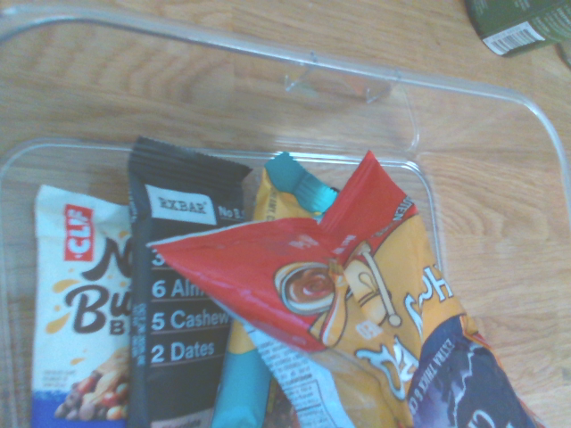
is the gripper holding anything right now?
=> can't tell, the gripper isn't in view
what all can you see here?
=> a clear plastic bin with a clif bar, an rxbar, a yellow and teal wrapper and a red and orange snack bag, plus a dark green item with a barcode on a wood surface.
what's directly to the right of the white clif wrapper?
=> the black rxbar
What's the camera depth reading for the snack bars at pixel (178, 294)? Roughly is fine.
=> Measured from the camera, the snack bars at pixel (178, 294) is 8 inches away.
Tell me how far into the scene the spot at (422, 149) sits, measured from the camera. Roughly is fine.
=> Relative to the camera, the spot at (422, 149) sits at a depth of 13 inches.
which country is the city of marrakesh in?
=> morocco
